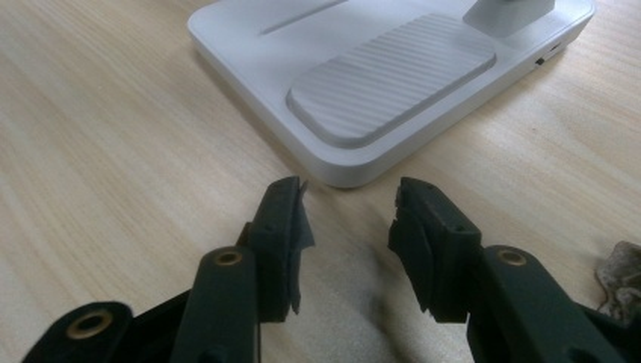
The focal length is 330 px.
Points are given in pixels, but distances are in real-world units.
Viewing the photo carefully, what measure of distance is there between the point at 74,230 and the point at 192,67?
87mm

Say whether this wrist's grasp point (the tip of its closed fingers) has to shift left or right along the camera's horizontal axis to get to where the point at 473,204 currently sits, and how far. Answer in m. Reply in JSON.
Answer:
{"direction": "right", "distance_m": 0.047}

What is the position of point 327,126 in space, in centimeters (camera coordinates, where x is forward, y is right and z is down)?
(11.1, 0.2, -1.9)

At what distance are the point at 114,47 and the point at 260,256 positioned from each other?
6.05 inches

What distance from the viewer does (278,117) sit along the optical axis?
120mm

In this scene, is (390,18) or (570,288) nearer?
(570,288)

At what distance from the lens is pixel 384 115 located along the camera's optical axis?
11.2 centimetres

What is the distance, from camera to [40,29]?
0.169m

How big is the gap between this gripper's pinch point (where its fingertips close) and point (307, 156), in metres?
0.021

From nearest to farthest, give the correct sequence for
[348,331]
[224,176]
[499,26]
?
[348,331]
[224,176]
[499,26]

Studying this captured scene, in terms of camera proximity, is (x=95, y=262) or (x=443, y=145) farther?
(x=443, y=145)

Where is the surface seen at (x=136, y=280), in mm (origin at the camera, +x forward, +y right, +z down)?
(102, -57, 31)

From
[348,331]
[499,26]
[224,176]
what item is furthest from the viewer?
[499,26]

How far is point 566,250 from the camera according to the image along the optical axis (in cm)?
11.1

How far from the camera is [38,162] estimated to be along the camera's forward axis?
12.5cm

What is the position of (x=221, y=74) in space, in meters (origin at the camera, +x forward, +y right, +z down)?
(0.142, -0.043, -0.046)

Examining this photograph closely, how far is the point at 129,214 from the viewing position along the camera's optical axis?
0.114 metres

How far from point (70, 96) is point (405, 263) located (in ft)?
0.515

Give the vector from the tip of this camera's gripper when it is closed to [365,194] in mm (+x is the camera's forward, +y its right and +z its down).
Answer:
(8, 8, -2)

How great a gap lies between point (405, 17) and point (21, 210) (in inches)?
6.82

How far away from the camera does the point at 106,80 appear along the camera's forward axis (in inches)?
5.90

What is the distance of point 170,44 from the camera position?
16.4cm

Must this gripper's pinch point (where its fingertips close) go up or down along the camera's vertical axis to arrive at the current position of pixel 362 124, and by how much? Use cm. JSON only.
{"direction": "up", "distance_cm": 2.6}

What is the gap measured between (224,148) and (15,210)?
0.243 ft

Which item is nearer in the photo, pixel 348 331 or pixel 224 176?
pixel 348 331

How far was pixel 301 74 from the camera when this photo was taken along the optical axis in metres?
0.127

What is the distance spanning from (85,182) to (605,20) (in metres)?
0.272
